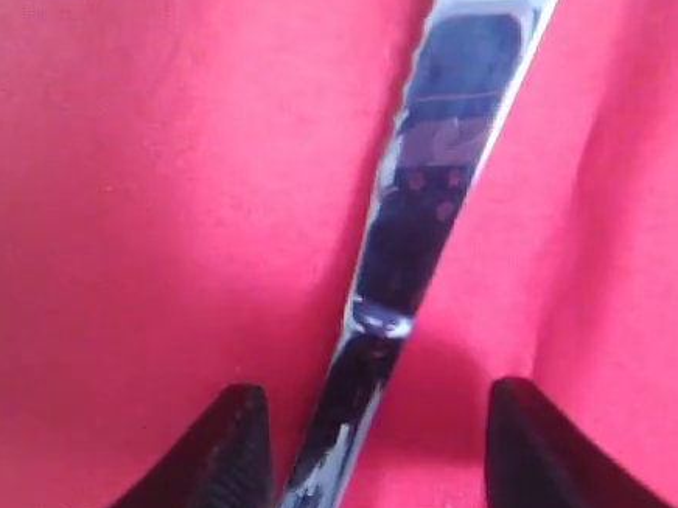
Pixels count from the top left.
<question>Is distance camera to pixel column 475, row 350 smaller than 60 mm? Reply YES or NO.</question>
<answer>NO</answer>
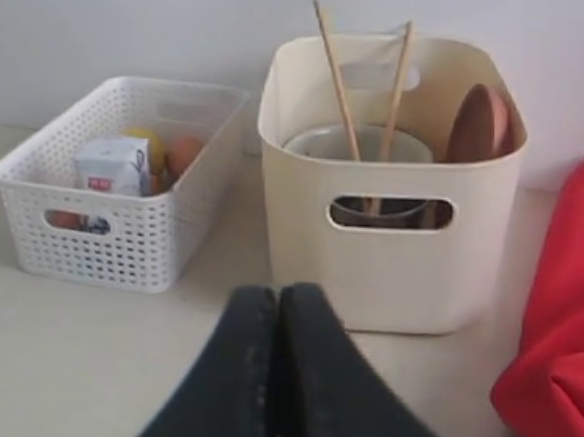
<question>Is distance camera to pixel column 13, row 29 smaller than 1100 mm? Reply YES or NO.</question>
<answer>YES</answer>
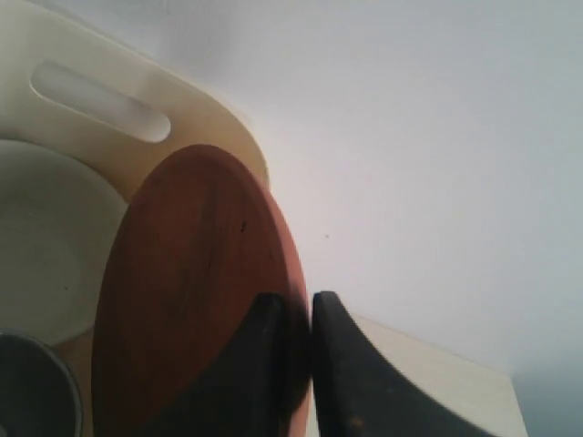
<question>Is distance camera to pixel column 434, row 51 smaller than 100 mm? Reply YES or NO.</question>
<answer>NO</answer>
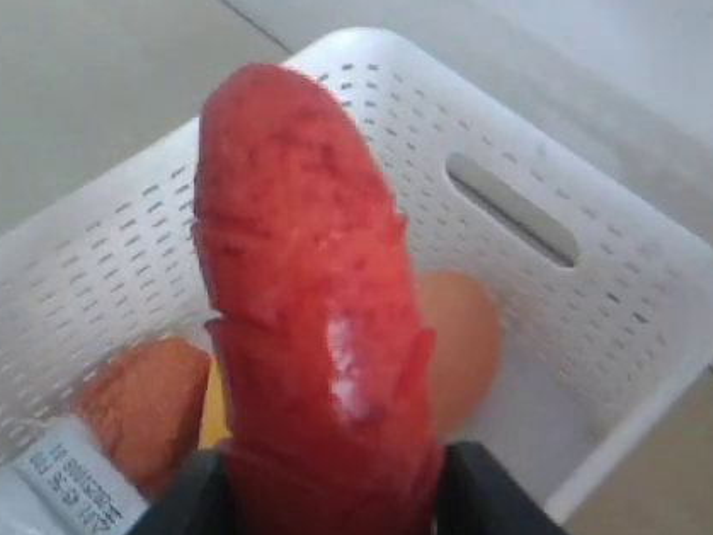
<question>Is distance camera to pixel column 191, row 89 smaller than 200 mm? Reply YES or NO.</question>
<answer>NO</answer>
